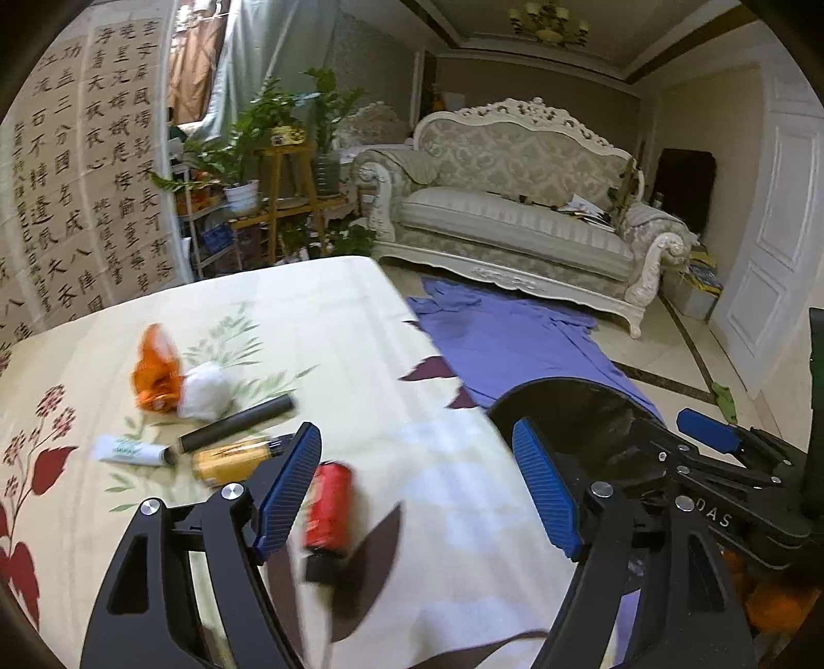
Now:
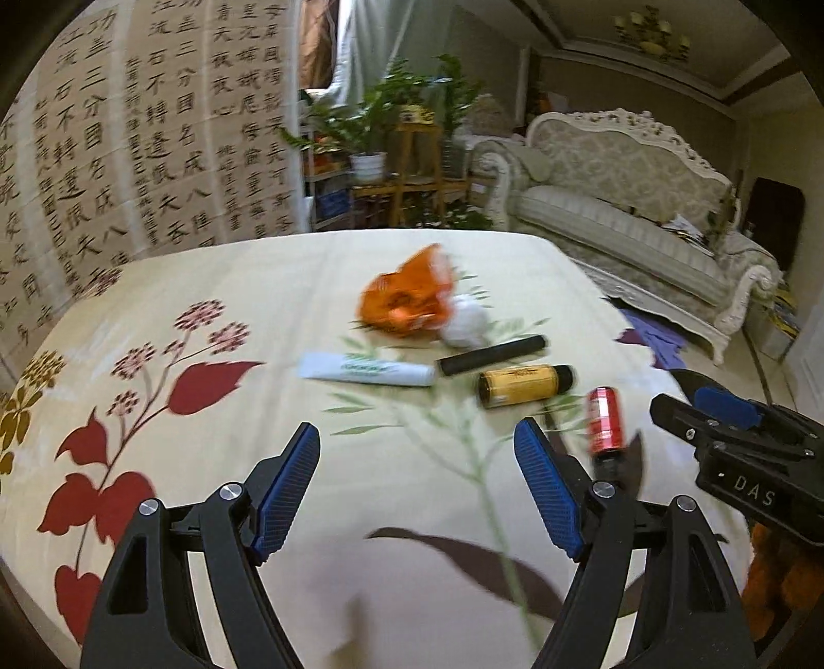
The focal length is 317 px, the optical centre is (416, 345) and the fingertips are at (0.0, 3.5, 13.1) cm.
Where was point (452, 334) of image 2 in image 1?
[186, 410]
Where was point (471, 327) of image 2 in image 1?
[201, 402]
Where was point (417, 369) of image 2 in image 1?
[155, 451]
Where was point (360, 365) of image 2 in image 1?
[122, 448]
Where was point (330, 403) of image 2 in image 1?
[110, 483]
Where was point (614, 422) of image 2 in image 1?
[326, 510]
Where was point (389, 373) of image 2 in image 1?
[138, 455]
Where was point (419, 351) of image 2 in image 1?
[174, 427]
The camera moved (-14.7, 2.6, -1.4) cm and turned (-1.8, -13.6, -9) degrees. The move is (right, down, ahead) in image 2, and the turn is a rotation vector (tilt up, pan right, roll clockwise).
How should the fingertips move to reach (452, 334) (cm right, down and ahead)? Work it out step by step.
Same point in image 1: (186, 410)
Lens distortion: too large to triangulate
Depth ≈ 22.6 cm
Right of the camera = (x − centre x) × depth ÷ focal length = (452 − 416) × 22.6 ÷ 317 = 2.6 cm
Down from the camera = (y − centre y) × depth ÷ focal length = (334 − 345) × 22.6 ÷ 317 = -0.8 cm
Offset = (right, down, depth) − fingertips = (2.6, -0.8, 22.6) − (0.0, 3.5, 13.1) = (2.6, -4.3, 9.5) cm
Would the fingertips close on that exact spot? no
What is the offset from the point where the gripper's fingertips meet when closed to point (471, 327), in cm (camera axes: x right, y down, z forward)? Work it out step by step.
Same point in image 1: (201, 402)
Lens distortion: too large to triangulate
Depth ≈ 22.6 cm
Right of the camera = (x − centre x) × depth ÷ focal length = (471 − 416) × 22.6 ÷ 317 = 3.9 cm
Down from the camera = (y − centre y) × depth ÷ focal length = (327 − 345) × 22.6 ÷ 317 = -1.3 cm
Offset = (right, down, depth) − fingertips = (3.9, -1.3, 22.6) − (0.0, 3.5, 13.1) = (3.9, -4.8, 9.5) cm
Would the fingertips close on that exact spot? no
